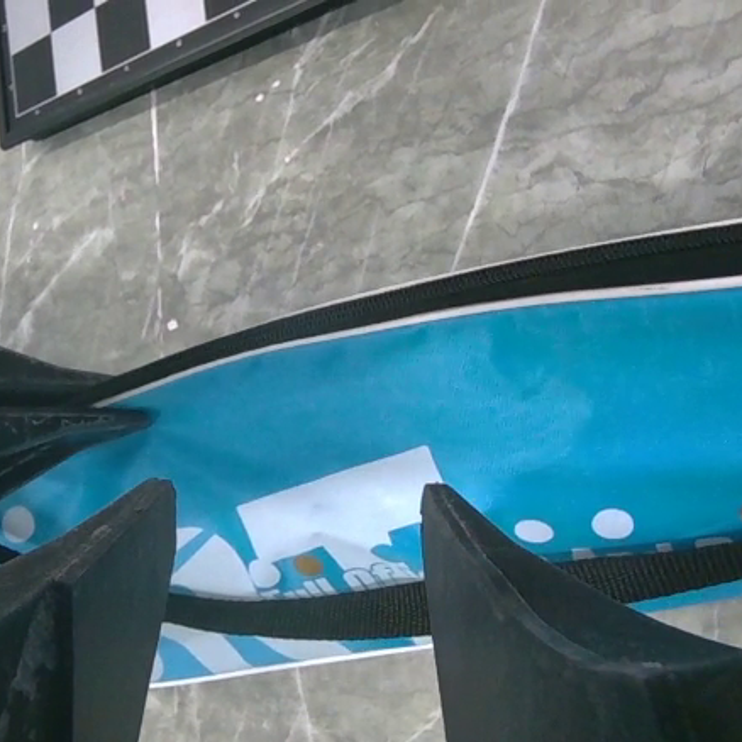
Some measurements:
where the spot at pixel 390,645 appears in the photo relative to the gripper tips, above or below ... Below
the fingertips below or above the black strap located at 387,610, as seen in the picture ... Above
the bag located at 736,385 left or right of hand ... Right
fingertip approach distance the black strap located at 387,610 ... 1.4 in
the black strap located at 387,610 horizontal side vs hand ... Right
